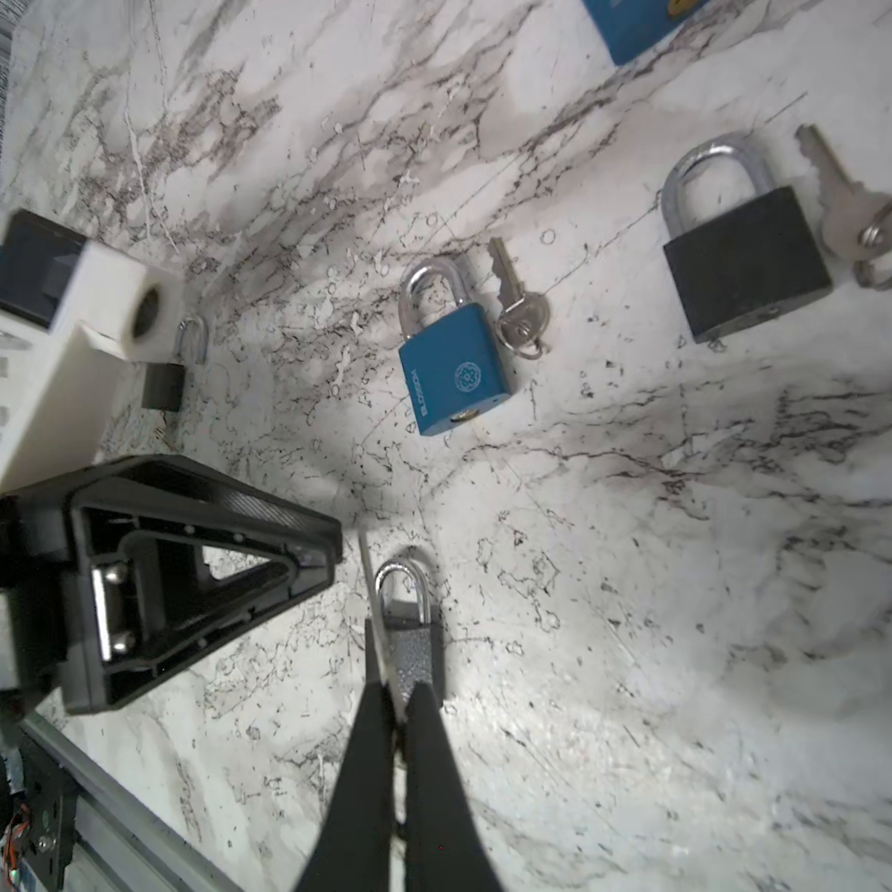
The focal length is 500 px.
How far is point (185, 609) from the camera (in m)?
0.18
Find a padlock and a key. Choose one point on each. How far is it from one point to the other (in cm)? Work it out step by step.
Padlock: at (746, 262), depth: about 13.1 cm
Key: at (850, 206), depth: about 12.6 cm
Gap across the image: about 2.6 cm
Depth gap = 13.1 - 12.6 = 0.5 cm
Straight-line distance = sqrt(gap across the image^2 + depth gap^2) = sqrt(2.6^2 + 0.5^2) = 2.6 cm
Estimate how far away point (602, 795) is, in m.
0.15
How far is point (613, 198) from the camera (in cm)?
16.4
